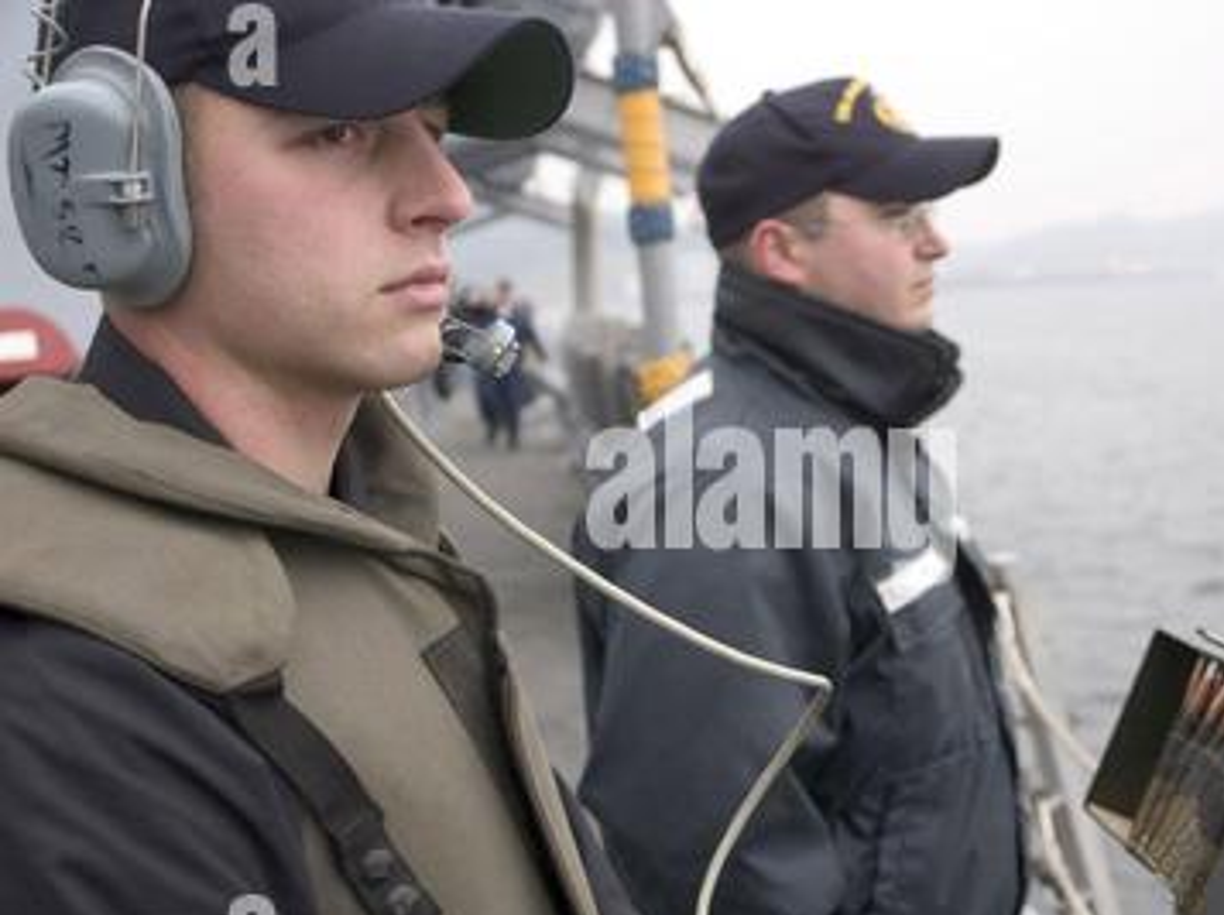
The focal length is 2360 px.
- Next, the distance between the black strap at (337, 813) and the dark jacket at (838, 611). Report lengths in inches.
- 27.4 inches
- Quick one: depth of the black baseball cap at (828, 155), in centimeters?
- 214.8 centimeters
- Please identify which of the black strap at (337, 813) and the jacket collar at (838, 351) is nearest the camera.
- The black strap
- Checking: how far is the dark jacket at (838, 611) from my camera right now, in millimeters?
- 1964 millimeters
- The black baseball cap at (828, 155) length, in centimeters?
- 27.4 centimeters
